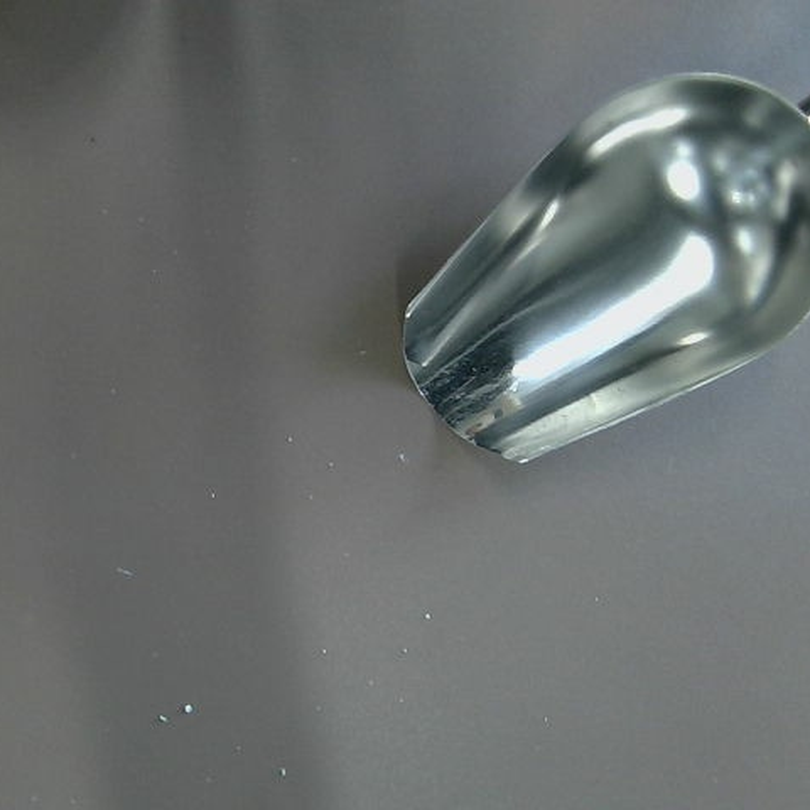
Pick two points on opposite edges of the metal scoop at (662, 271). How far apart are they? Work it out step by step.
Actual span ≈ 9.8 cm
Endpoints: (568, 133), (731, 371)
Span in the image = √((731 − 568)² + (371 − 133)²) = 288 px
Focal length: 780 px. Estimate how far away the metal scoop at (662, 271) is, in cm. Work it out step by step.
Depth = focal length × actual span ÷ span in the image = 780 × 9.8 ÷ 288 = 26.5 cm
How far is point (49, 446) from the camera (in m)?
0.308
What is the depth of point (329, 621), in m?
0.307
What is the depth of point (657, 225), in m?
0.264
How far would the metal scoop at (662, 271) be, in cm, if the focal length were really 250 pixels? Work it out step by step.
Depth = focal length × actual span ÷ span in the image = 250 × 9.8 ÷ 288 = 8.5 cm
